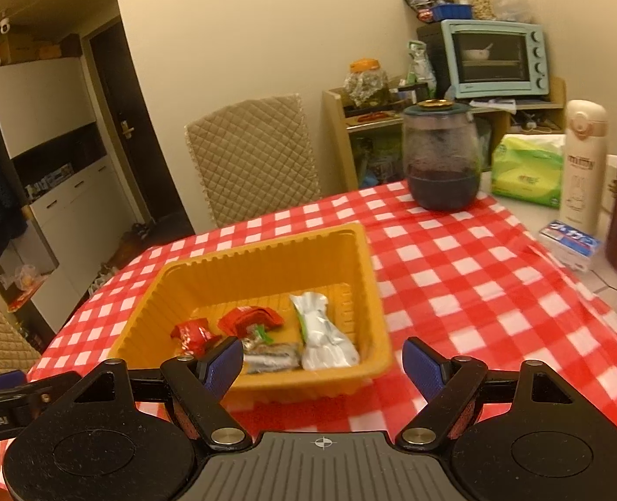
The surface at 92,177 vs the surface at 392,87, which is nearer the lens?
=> the surface at 392,87
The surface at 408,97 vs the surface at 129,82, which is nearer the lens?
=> the surface at 408,97
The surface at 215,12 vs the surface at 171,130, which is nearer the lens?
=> the surface at 215,12
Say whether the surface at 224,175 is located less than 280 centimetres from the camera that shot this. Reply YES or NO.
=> YES
